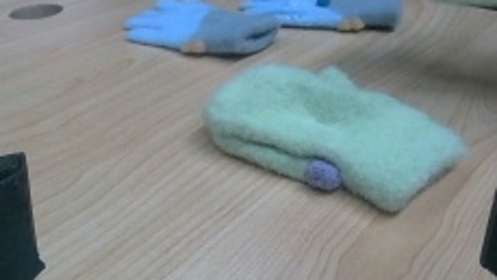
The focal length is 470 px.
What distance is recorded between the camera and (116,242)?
181 mm

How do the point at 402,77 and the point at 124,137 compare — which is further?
the point at 402,77

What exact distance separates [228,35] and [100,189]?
0.537ft

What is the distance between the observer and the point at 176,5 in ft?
1.34

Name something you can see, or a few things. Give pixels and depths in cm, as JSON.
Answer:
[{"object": "flat mitten", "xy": [330, 130], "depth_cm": 21.6}]

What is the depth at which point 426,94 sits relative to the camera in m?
0.29

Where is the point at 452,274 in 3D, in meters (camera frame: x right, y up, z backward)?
(0.073, -0.048, -0.172)

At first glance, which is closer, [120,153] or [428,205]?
[428,205]

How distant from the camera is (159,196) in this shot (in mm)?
206

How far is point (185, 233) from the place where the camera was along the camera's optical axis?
7.33 inches

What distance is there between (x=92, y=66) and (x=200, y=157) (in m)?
0.14

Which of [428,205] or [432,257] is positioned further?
[428,205]

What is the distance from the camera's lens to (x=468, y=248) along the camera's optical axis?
18.3 cm

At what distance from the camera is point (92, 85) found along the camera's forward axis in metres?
0.30

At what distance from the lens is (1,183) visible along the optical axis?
3.00 inches

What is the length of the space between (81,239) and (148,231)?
0.088 feet

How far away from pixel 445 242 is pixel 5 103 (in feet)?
0.83

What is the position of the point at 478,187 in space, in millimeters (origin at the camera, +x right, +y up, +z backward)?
(102, -21, -216)
